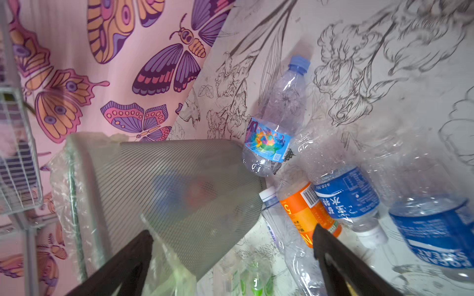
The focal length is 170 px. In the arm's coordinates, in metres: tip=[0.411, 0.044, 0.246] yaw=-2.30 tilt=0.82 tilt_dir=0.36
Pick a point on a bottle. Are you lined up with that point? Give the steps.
Bottle: pixel (272, 127)
Where the gripper would land if it went straight down: (326, 173)
Error right in the picture ≈ -0.084 m
Error up in the picture ≈ 0.056 m
Picture right, in the arm's axes = (cos(yaw), sin(yaw)) = (cos(-2.30), sin(-2.30)) = (-0.666, -0.746)
Picture up, in the arm's axes = (-sin(yaw), cos(yaw)) = (0.746, -0.666)
Move = error right * picture right + error up * picture up = -0.084 * (-0.666, -0.746) + 0.056 * (0.746, -0.666) = (0.098, 0.025) m
Target = tip + move = (0.411, 0.044) + (0.098, 0.025) = (0.509, 0.069) m
Distance to move = sqrt(0.098^2 + 0.025^2) = 0.101 m
Lined up (within 0.02 m)? 0.101 >= 0.02, so no
